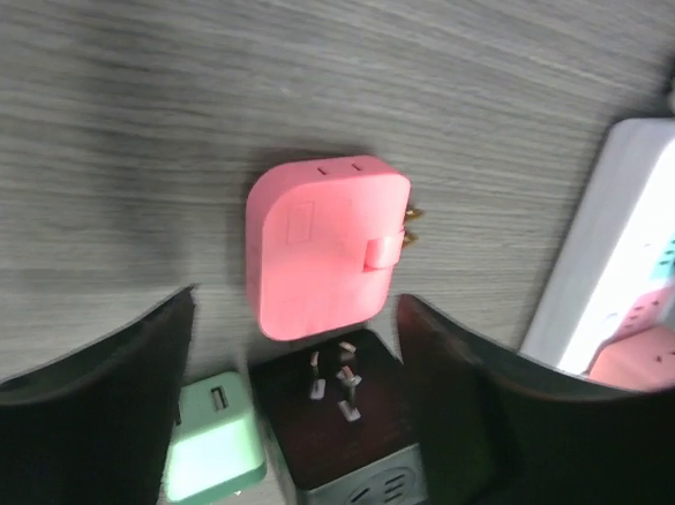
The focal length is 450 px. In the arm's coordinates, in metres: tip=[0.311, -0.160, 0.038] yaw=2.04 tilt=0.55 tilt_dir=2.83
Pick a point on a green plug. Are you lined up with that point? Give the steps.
Green plug: pixel (217, 459)
Spot straight below the gripper: (289, 284)
Offset right in the picture ≈ -0.033 m
Offset up in the picture ≈ -0.067 m
Picture right, in the arm's axes = (cos(yaw), sin(yaw)) = (cos(2.04), sin(2.04)) = (-0.452, 0.892)
Picture up, in the arm's axes = (-sin(yaw), cos(yaw)) = (-0.892, -0.452)
Move = offset right × picture right + offset up × picture up = -0.033 × (-0.452, 0.892) + (-0.067) × (-0.892, -0.452) = (0.075, 0.001) m
Target = tip + move = (0.311, -0.160) + (0.075, 0.001) = (0.386, -0.159) m
Distance to move = √(0.075² + 0.001²) = 0.075 m
Lined up (within 0.02 m)? 0.075 ≥ 0.02, so no
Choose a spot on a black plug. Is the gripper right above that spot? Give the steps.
Black plug: pixel (343, 446)
Spot straight below the gripper: (289, 284)
Offset right in the picture ≈ 0.007 m
Offset up in the picture ≈ -0.051 m
Picture right, in the arm's axes = (cos(yaw), sin(yaw)) = (cos(2.04), sin(2.04)) = (-0.452, 0.892)
Picture up, in the arm's axes = (-sin(yaw), cos(yaw)) = (-0.892, -0.452)
Move = offset right × picture right + offset up × picture up = 0.007 × (-0.452, 0.892) + (-0.051) × (-0.892, -0.452) = (0.042, 0.029) m
Target = tip + move = (0.311, -0.160) + (0.042, 0.029) = (0.353, -0.131) m
Distance to move = √(0.042² + 0.029²) = 0.051 m
Lined up (within 0.02 m)? 0.051 ≥ 0.02, so no
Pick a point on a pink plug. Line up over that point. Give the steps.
Pink plug: pixel (639, 361)
Spot straight below the gripper: (289, 284)
Offset right in the picture ≈ 0.184 m
Offset up in the picture ≈ -0.079 m
Picture right, in the arm's axes = (cos(yaw), sin(yaw)) = (cos(2.04), sin(2.04)) = (-0.452, 0.892)
Picture up, in the arm's axes = (-sin(yaw), cos(yaw)) = (-0.892, -0.452)
Move = offset right × picture right + offset up × picture up = 0.184 × (-0.452, 0.892) + (-0.079) × (-0.892, -0.452) = (-0.013, 0.200) m
Target = tip + move = (0.311, -0.160) + (-0.013, 0.200) = (0.298, 0.040) m
Distance to move = √((-0.013)² + 0.200²) = 0.200 m
Already lined up (within 0.02 m)? 0.200 ≥ 0.02, so no
